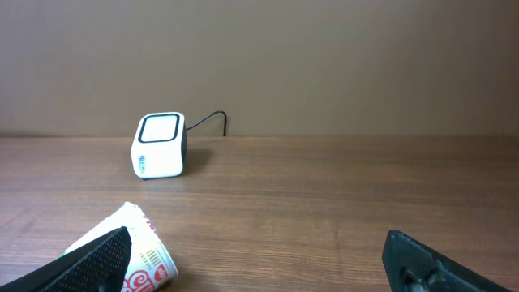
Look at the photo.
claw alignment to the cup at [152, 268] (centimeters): 9.7 left / 13.2 down
